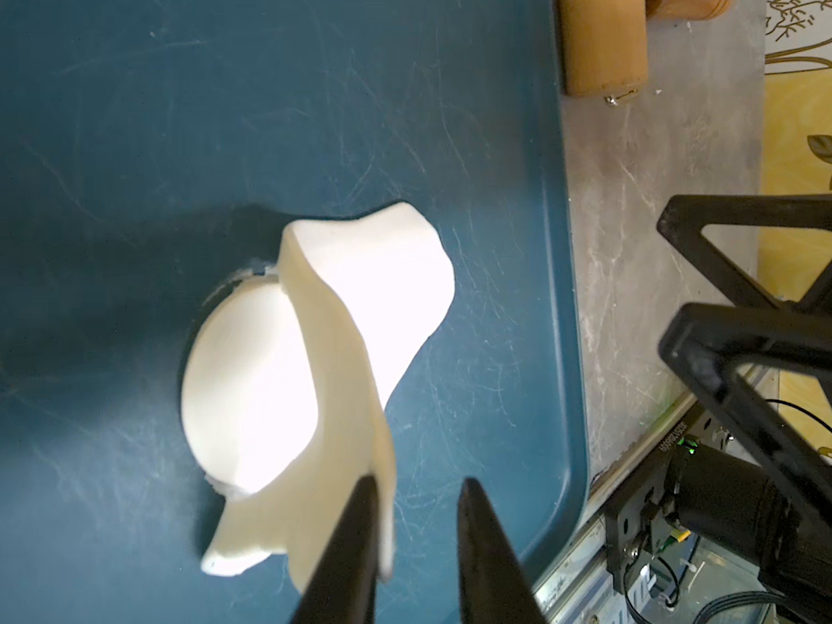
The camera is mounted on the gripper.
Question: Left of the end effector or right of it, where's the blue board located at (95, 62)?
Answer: Left.

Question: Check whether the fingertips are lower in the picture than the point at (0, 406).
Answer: Yes.

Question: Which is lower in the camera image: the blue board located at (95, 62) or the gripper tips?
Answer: The gripper tips.

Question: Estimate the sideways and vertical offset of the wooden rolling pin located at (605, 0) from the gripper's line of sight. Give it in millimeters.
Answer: Right by 92mm / up by 88mm.

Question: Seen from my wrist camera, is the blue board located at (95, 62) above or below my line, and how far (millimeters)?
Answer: Up by 75mm.

